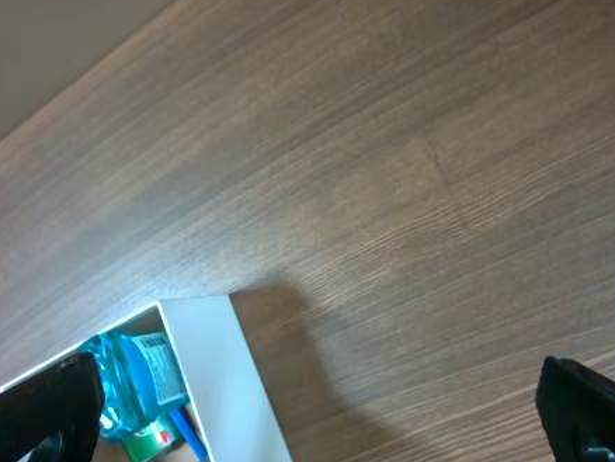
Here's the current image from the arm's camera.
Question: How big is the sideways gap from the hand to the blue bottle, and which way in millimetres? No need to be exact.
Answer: Left by 142 millimetres.

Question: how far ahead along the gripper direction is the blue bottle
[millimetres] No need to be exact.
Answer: 182 millimetres.

